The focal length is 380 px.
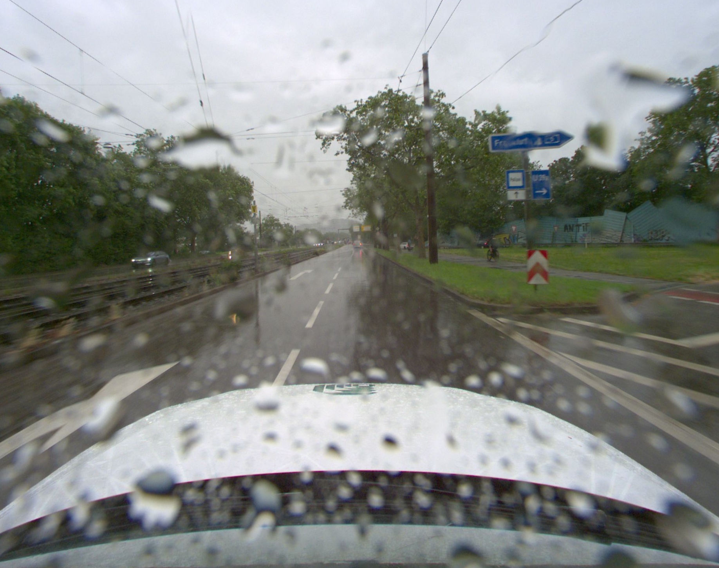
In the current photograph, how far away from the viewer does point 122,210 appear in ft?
141

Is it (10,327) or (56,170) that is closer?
(10,327)

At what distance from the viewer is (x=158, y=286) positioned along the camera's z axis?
1426 centimetres

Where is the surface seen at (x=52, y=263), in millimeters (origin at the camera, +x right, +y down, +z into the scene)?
(-26873, -1800, 31682)

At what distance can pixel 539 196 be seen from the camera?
11.8m

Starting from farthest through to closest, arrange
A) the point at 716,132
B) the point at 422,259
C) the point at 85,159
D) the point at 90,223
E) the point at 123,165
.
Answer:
the point at 123,165
the point at 716,132
the point at 90,223
the point at 85,159
the point at 422,259

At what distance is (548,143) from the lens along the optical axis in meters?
11.5

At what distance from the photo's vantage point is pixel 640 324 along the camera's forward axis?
731 centimetres

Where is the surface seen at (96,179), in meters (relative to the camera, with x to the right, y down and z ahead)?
(-25.46, -9.97, 34.38)

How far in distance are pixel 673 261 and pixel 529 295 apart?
644 inches

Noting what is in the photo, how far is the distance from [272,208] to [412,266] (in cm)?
749

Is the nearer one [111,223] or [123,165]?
[111,223]

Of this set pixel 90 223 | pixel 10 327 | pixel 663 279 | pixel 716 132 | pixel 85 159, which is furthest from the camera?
pixel 716 132

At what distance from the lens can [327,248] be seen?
62.7m

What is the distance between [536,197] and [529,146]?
1540mm

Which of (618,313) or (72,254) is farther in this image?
(72,254)

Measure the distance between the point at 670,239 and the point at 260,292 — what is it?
46849mm

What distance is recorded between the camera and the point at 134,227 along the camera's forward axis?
138 feet

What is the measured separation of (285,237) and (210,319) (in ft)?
38.2

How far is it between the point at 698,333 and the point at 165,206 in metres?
54.8

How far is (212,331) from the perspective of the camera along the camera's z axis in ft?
21.7

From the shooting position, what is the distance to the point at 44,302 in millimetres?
10749

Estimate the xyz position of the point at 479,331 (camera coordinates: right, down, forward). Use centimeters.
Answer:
(271, 103, 905)
